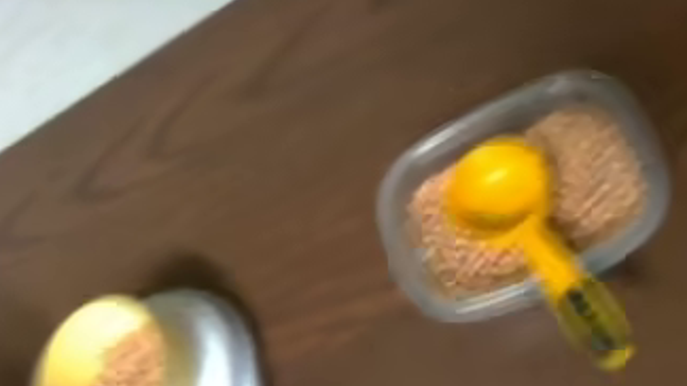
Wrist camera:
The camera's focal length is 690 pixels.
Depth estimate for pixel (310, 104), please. Roughly 58.2 cm.
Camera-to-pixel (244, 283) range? Estimated at 55.0 cm.
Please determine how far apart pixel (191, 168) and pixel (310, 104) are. Best guess: 12.3 cm.
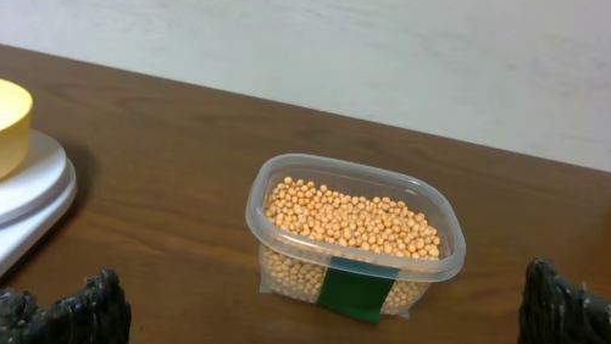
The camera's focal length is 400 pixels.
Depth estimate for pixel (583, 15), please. Roughly 53.5 cm.
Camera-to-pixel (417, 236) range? Estimated at 29.8 cm.
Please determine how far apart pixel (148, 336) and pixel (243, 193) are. Best guess: 17.3 cm.
